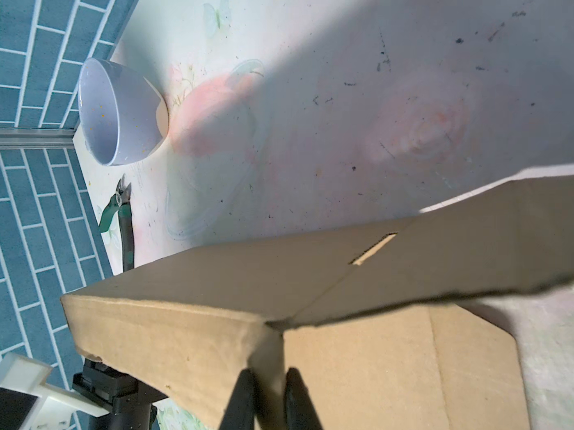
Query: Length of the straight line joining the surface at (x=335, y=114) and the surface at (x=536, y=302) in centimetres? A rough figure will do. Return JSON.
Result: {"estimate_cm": 18}
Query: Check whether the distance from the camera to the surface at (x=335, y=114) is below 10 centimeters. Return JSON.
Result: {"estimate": false}
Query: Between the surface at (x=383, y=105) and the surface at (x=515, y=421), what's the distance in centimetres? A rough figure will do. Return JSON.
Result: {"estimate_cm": 22}
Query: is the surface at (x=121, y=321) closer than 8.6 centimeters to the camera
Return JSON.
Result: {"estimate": false}
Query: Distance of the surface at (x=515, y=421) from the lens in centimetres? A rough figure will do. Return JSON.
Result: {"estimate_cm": 19}
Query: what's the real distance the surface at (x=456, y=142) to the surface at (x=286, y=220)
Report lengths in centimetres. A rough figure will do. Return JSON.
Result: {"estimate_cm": 15}
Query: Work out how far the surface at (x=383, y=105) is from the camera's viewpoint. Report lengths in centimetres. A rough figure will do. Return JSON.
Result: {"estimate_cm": 21}
